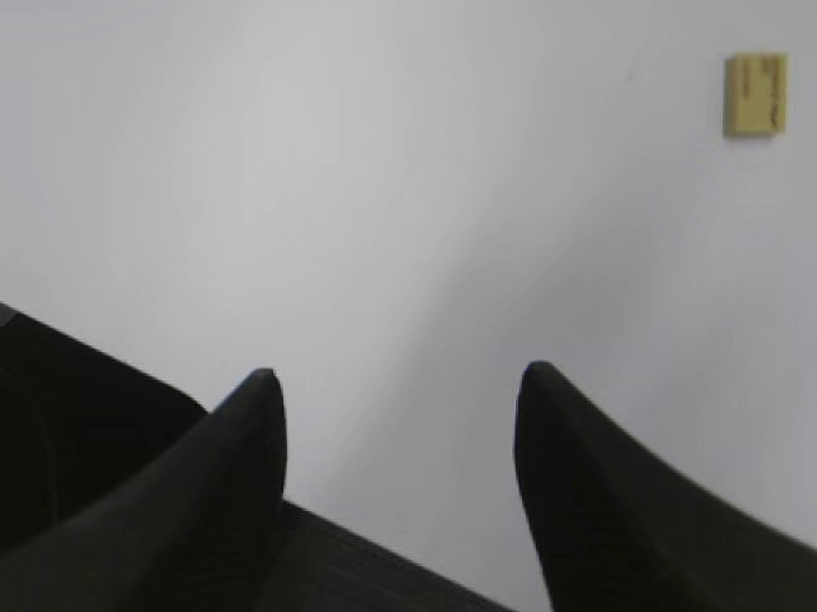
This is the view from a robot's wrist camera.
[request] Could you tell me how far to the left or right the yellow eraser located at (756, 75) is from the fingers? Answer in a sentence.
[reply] The side-to-side move that centers the gripper on the yellow eraser located at (756, 75) is 144 mm to the right.
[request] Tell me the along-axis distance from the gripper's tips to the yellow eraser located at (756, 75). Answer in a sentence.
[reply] The forward offset of the yellow eraser located at (756, 75) from the gripper's fingertips along the approach axis is 162 mm.
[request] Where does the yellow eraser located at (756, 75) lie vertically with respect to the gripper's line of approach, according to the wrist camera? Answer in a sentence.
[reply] To line the gripper up with the yellow eraser located at (756, 75) in its own frame, it must move 44 mm up.
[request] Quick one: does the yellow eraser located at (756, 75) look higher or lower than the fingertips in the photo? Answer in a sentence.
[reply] In the photo, the yellow eraser located at (756, 75) appears higher than the fingertips.
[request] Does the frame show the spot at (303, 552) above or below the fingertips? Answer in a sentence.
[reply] In the frame, the spot at (303, 552) is below the fingertips.
